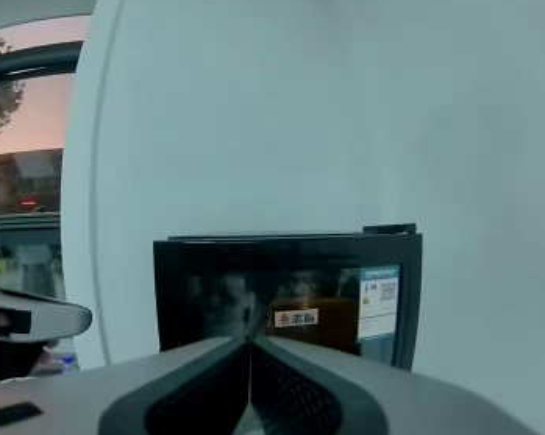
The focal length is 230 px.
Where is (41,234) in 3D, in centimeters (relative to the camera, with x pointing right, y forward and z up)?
(-93.2, 70.7, -6.2)

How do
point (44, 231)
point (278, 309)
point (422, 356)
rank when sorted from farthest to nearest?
point (44, 231)
point (422, 356)
point (278, 309)

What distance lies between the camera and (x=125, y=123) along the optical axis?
63.0 centimetres

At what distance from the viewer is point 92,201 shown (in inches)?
23.15

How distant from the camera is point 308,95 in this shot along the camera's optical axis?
84.2 cm

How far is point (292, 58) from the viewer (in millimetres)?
834

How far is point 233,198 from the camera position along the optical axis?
0.728 meters

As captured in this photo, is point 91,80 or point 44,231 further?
point 44,231

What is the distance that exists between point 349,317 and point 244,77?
2.653ft

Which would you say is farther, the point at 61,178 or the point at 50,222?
the point at 50,222

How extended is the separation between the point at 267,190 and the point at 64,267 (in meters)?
0.674

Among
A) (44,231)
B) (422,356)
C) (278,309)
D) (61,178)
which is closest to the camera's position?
(278,309)

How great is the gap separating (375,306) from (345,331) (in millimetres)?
56

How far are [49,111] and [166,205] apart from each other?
86.4cm

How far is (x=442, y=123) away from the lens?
23.84 inches

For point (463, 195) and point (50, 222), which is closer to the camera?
point (463, 195)

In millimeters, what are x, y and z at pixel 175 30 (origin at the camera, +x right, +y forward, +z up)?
(-339, 691, 687)

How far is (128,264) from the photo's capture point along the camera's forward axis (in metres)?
0.615

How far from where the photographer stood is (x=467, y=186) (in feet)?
1.823

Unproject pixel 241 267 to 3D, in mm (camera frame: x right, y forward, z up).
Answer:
(-38, 285, -62)

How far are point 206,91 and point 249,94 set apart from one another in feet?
0.474

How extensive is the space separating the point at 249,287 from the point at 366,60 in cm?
97.6

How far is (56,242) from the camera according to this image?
0.729m
